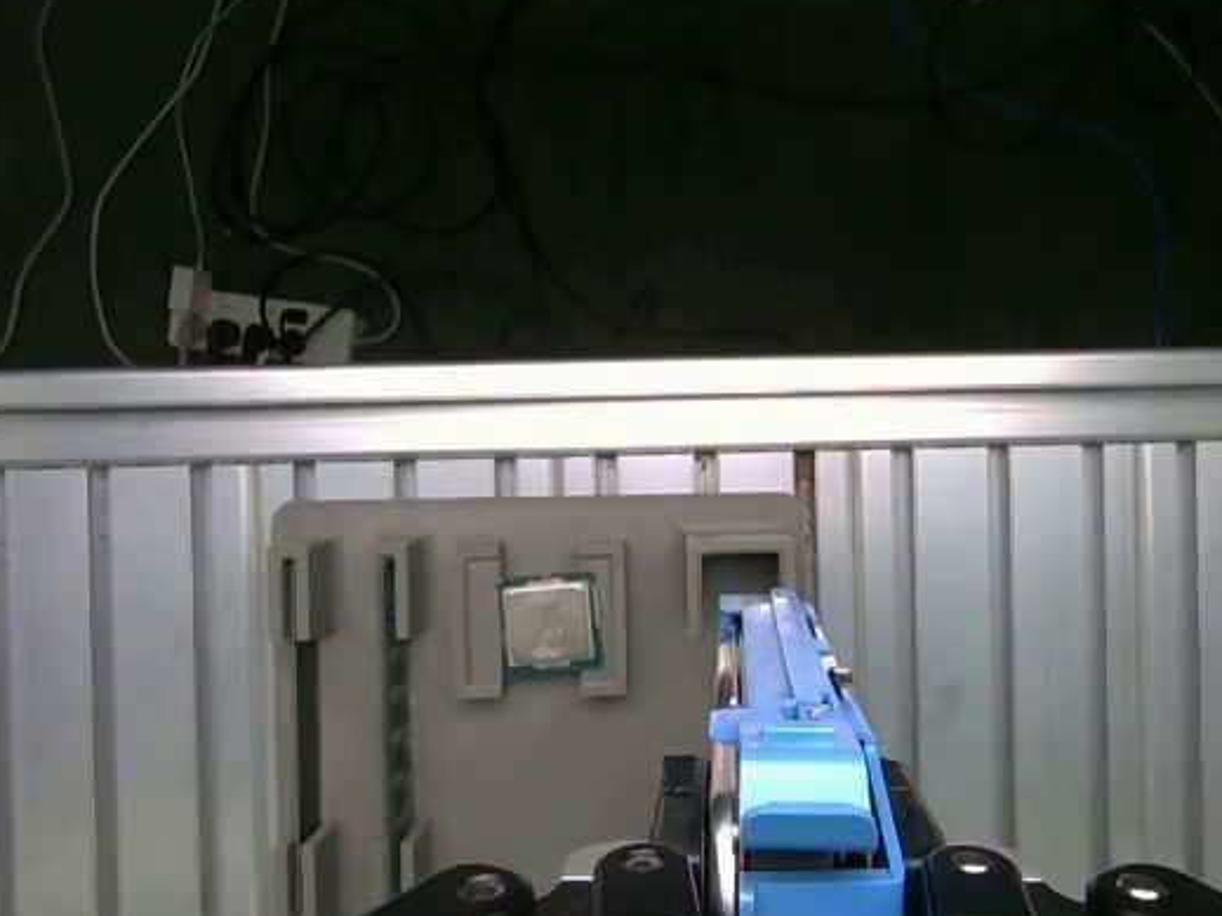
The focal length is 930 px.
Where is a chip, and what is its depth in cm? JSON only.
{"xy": [547, 620], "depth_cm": 34.9}
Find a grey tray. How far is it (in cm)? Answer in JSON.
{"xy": [648, 726], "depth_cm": 36.2}
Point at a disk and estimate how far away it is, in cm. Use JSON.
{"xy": [785, 672], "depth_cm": 16.8}
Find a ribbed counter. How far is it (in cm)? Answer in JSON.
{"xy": [1161, 681], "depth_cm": 38.2}
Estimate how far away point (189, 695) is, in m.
0.361
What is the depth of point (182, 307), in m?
1.134
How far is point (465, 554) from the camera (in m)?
0.351
